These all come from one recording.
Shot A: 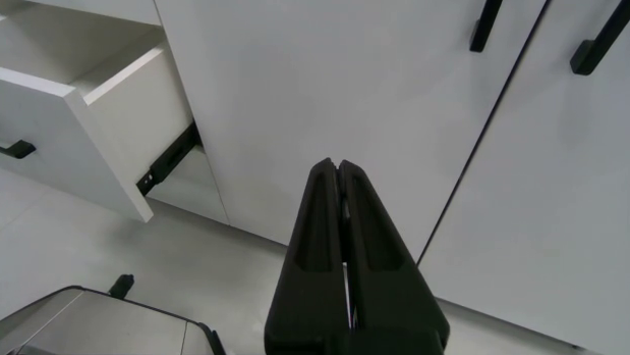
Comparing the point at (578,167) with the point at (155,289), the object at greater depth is the point at (155,289).
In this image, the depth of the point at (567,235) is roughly 43.5 centimetres.
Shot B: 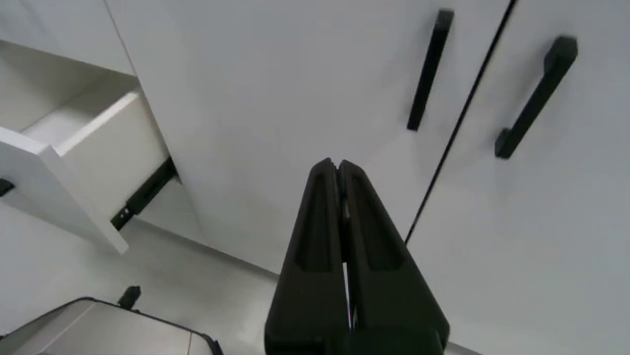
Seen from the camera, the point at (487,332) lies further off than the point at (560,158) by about 29.8 centimetres.
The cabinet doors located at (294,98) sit 37.1 centimetres from the camera.
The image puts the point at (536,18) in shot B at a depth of 24.2 centimetres.
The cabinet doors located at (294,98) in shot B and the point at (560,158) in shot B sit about 27.3 centimetres from each other.
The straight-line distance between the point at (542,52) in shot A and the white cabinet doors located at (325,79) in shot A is 21.3 centimetres.
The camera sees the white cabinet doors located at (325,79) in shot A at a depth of 38.9 centimetres.
